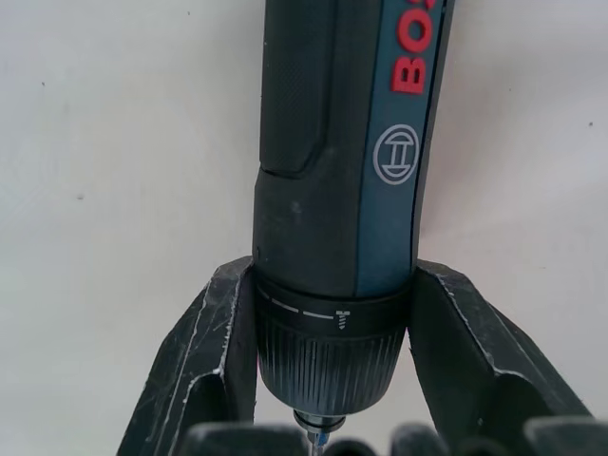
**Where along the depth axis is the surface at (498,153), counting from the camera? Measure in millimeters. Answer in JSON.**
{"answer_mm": 96}

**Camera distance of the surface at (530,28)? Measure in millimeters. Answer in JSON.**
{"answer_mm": 87}

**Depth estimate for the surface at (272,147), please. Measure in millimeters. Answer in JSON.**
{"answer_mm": 72}

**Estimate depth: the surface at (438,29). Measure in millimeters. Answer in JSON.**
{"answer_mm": 67}

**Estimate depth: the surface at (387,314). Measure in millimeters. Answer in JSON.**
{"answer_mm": 81}

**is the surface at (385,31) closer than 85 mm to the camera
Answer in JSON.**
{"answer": true}

